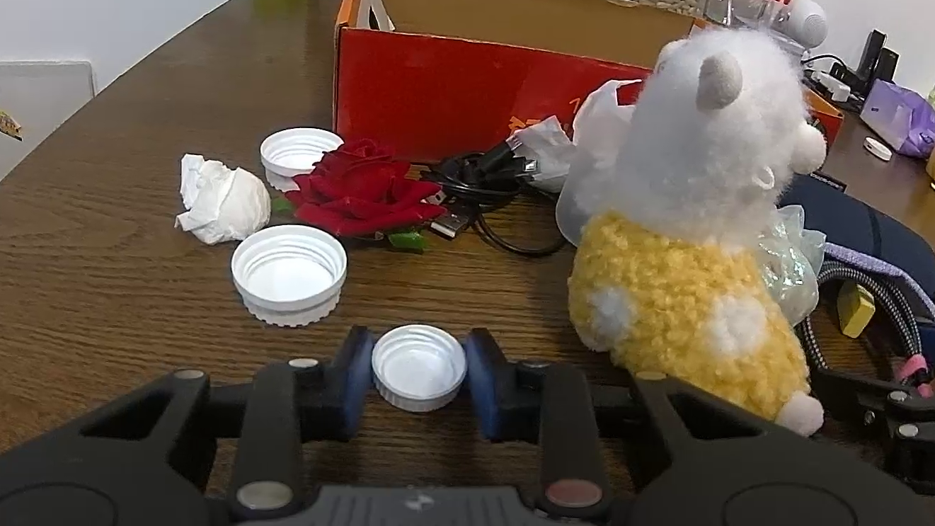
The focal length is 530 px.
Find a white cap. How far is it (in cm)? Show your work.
Location: (415, 361)
Opposite edges: (419, 324), (419, 411)
Apparent size = 411 - 324 = 87 px
Real size ≈ 2.6 cm
Distance = focal length · real size / apparent size = 530 · 2.6 / 87 = 15.8 cm
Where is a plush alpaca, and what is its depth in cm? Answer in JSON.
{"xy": [667, 291], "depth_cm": 14.3}
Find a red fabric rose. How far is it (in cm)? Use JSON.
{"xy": [356, 192], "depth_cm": 20.4}
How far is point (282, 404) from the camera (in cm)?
8.5
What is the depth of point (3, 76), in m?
0.782
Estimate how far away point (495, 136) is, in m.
0.263
